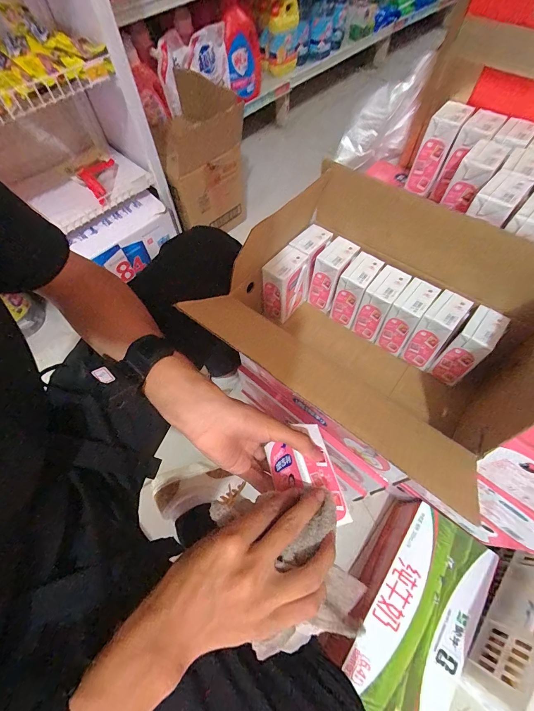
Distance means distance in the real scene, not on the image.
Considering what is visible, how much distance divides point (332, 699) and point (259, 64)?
6.396 ft

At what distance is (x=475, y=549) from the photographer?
1.873 feet

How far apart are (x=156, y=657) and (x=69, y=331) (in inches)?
24.75

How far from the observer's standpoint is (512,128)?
420 mm

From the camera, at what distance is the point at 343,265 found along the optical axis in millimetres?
465

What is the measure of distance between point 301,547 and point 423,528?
0.46 metres

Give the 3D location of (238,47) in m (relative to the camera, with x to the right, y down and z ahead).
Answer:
(-0.107, -1.153, 1.140)

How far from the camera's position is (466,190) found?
415 millimetres

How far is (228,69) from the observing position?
3.740ft

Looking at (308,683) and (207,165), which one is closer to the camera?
(308,683)

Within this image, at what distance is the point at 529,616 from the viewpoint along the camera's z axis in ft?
1.53

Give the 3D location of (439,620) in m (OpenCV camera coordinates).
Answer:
(0.295, 0.454, 0.521)

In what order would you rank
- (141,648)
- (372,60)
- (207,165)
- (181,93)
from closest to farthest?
(141,648) → (207,165) → (181,93) → (372,60)

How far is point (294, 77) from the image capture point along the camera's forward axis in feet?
4.76

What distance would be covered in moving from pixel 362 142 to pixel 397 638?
861mm

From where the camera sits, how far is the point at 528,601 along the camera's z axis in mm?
489

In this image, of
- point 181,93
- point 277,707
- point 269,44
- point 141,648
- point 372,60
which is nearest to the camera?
point 141,648

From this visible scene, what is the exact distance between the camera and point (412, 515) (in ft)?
1.98

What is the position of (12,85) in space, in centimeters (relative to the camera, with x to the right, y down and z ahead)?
(-50.8, -54.0, 60.8)

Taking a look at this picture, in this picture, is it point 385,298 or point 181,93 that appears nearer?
point 385,298

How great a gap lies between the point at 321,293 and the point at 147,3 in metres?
1.17

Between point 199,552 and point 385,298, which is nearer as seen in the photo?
point 199,552

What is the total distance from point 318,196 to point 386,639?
0.73m
